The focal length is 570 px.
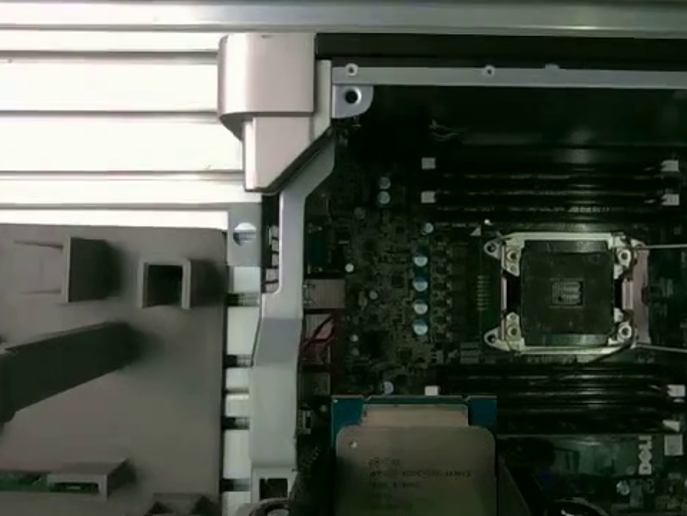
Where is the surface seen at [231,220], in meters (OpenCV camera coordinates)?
(-0.042, -0.014, 0.219)

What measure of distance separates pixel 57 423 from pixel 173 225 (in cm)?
14.5

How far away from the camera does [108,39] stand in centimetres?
37.9

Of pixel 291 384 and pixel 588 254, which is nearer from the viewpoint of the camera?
pixel 291 384

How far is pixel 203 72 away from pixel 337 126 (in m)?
0.200

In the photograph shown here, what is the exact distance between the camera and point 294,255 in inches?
8.55

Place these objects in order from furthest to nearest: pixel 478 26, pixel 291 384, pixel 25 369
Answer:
pixel 478 26 > pixel 25 369 > pixel 291 384

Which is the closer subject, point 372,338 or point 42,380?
point 42,380

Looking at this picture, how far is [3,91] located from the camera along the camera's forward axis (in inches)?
15.02

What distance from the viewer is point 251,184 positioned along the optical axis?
209 mm

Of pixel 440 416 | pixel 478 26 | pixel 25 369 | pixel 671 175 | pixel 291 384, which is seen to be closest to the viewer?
pixel 440 416

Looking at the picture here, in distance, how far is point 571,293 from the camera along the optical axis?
34.4 cm

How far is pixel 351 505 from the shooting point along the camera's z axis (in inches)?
6.00

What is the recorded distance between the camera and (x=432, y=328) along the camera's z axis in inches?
13.74

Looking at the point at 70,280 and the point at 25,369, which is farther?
the point at 70,280

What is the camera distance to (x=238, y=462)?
0.371 metres

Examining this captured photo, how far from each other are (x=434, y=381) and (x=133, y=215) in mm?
220

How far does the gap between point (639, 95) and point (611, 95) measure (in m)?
0.011

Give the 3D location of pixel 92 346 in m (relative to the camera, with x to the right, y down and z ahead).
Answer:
(-0.143, 0.050, 0.332)

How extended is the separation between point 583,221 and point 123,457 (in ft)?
1.069

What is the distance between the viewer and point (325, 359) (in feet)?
1.108

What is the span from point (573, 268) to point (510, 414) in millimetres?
98

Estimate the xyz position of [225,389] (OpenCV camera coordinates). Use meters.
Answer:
(-0.076, 0.084, 0.373)
